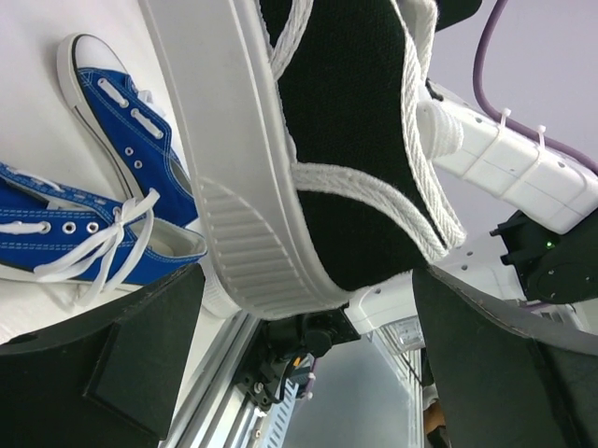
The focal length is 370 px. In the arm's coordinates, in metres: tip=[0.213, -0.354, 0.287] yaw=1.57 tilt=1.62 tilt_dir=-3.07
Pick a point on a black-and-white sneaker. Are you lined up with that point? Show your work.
Black-and-white sneaker: pixel (333, 120)
Where the gripper would land if it went straight down: (306, 271)
Gap right in the image ≈ -0.048 m, after correcting for the viewing angle (in raw pixels, the point is right of the landing spot)
Gap up in the image ≈ 0.003 m
Image right, in the arm's axes = (cos(yaw), sin(yaw)) = (cos(1.57), sin(1.57)) = (0.001, 1.000)
Image up, in the arm's axes = (-sin(yaw), cos(yaw)) = (-1.000, 0.001)
Move = gap right * image right + gap up * image up = -0.048 * (0.001, 1.000) + 0.003 * (-1.000, 0.001) = (-0.003, -0.048) m
Goal = tip + move = (0.213, -0.354) + (-0.003, -0.048) = (0.210, -0.402) m
Distance to move = sqrt((-0.003)^2 + (-0.048)^2) = 0.048 m
Lined up (within 0.02 m)? 0.048 >= 0.02, so no
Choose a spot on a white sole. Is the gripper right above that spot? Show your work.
White sole: pixel (268, 268)
Where the gripper would land if it went straight down: (306, 271)
Gap right in the image ≈ -0.027 m
Gap up in the image ≈ -0.018 m
Image right, in the arm's axes = (cos(yaw), sin(yaw)) = (cos(1.57), sin(1.57)) = (0.001, 1.000)
Image up, in the arm's axes = (-sin(yaw), cos(yaw)) = (-1.000, 0.001)
Move = gap right * image right + gap up * image up = -0.027 * (0.001, 1.000) + (-0.018) * (-1.000, 0.001) = (0.018, -0.027) m
Goal = tip + move = (0.213, -0.354) + (0.018, -0.027) = (0.231, -0.381) m
Distance to move = sqrt(0.018^2 + (-0.027)^2) = 0.032 m
Lined up (within 0.02 m)? 0.032 >= 0.02, so no
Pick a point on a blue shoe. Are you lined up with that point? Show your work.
Blue shoe: pixel (121, 114)
Where the gripper would land if it went straight down: (306, 271)
Gap right in the image ≈ -0.060 m
Gap up in the image ≈ 0.273 m
Image right, in the arm's axes = (cos(yaw), sin(yaw)) = (cos(1.57), sin(1.57)) = (0.001, 1.000)
Image up, in the arm's axes = (-sin(yaw), cos(yaw)) = (-1.000, 0.001)
Move = gap right * image right + gap up * image up = -0.060 * (0.001, 1.000) + 0.273 * (-1.000, 0.001) = (-0.273, -0.060) m
Goal = tip + move = (0.213, -0.354) + (-0.273, -0.060) = (-0.060, -0.414) m
Distance to move = sqrt((-0.273)^2 + (-0.060)^2) = 0.280 m
Lined up (within 0.02 m)? 0.280 >= 0.02, so no
